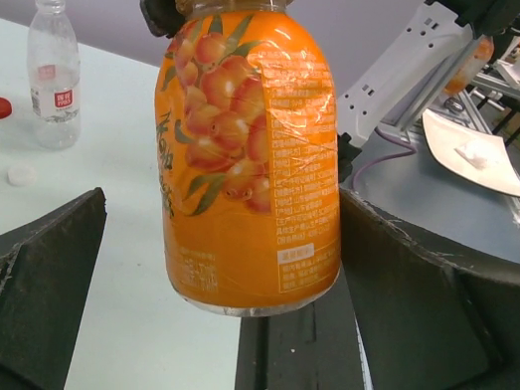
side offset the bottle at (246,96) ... 8 mm to the right.
